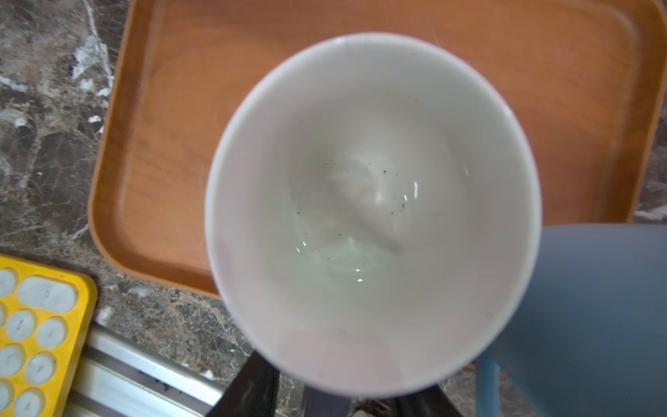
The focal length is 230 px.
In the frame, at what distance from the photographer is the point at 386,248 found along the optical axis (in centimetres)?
14.3

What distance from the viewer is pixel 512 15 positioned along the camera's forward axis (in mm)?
143

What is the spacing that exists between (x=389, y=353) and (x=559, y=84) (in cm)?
18.0

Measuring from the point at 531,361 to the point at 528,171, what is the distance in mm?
65

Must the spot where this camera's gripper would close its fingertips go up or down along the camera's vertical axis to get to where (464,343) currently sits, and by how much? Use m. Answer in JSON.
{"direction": "up", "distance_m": 0.017}

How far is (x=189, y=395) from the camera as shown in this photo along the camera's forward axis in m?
0.154

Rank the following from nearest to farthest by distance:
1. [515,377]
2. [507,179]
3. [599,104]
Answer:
[507,179] → [515,377] → [599,104]

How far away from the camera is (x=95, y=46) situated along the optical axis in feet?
0.499

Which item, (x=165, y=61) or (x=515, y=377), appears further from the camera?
(x=165, y=61)

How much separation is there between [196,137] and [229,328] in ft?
0.382

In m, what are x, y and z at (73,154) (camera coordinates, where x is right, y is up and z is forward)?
(-0.169, 0.033, 0.154)

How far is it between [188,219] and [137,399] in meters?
0.117

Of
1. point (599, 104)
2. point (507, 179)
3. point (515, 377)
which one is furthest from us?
point (599, 104)

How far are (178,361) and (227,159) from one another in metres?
0.160

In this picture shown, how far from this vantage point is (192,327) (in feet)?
0.503

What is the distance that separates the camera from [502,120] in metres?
0.059

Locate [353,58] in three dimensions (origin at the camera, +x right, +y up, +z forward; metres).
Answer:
(0.006, 0.037, 0.062)

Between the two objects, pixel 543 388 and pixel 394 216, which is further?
pixel 394 216

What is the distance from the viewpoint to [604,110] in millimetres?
142

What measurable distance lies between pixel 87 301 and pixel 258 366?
149mm

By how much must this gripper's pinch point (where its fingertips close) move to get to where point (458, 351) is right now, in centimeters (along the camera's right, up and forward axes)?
(3.4, 1.5, -3.3)

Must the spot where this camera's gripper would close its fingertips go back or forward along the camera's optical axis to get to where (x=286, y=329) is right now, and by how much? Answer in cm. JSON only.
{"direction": "back", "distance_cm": 2.4}

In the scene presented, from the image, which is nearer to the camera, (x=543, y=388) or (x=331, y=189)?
(x=543, y=388)

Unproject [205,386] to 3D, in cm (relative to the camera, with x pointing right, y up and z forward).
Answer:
(-8.3, -11.0, 15.4)

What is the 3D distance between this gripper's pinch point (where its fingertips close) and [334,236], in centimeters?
6.1

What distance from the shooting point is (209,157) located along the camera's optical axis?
0.148m

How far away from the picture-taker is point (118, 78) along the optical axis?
5.39 inches
